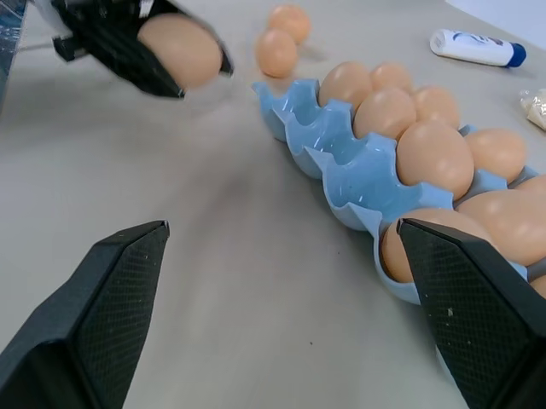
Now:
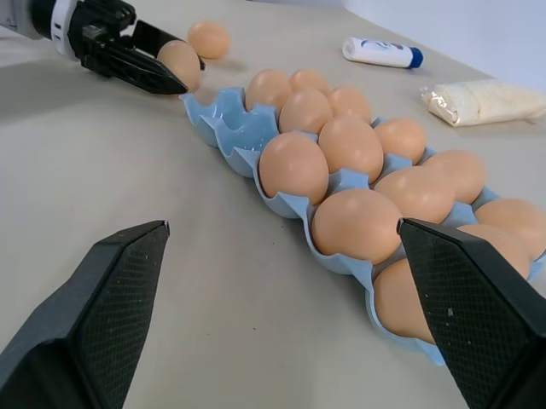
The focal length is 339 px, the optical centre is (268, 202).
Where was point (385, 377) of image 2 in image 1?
out of view
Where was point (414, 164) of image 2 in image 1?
[508, 184]
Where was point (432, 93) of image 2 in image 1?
[535, 98]
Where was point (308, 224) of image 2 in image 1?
[379, 243]
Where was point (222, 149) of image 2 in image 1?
[290, 146]
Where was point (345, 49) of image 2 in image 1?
[434, 42]
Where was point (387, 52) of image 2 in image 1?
[483, 47]
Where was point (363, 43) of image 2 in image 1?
[455, 36]
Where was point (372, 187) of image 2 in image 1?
[455, 207]
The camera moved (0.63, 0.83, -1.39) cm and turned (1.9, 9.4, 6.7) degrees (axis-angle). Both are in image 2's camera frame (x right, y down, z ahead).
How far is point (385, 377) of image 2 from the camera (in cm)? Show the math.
In image 1: out of view, so can't triangulate
Depth ≈ 14.9 cm
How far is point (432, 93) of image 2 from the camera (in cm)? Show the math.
In image 1: (535, 98)
Lens distortion: small
Without the rotation = (535, 98) rotated by (-1.9, -9.4, -6.7) degrees = (441, 96)
Parallax in x = 441 − 432 = 9 px, too small to triangulate
Depth ≈ 41.1 cm
